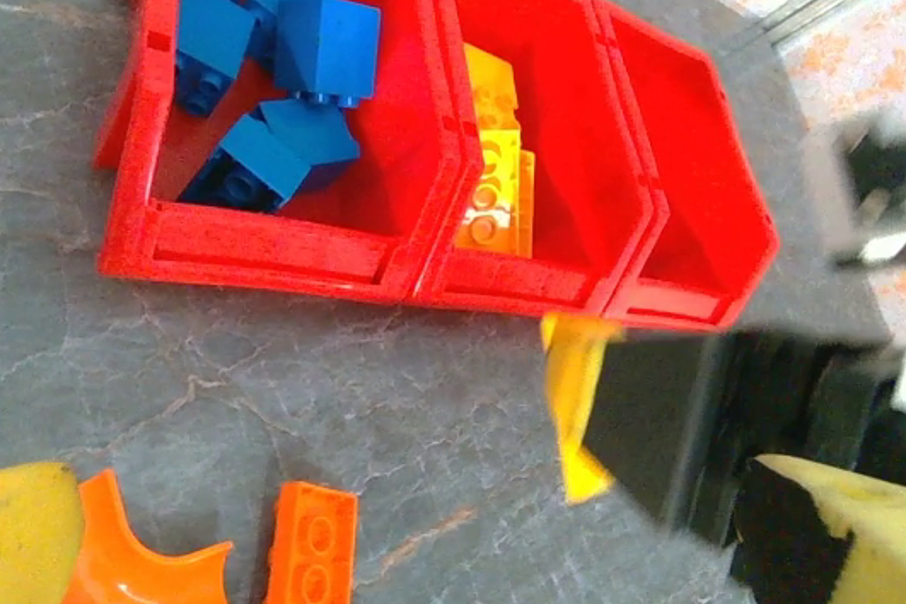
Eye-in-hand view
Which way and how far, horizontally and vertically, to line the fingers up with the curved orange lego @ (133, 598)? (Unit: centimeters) 7.9 cm left, 10.5 cm down
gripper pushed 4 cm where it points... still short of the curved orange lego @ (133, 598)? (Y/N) Y
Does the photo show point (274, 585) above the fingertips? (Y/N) N
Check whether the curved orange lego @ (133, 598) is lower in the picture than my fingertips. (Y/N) Y
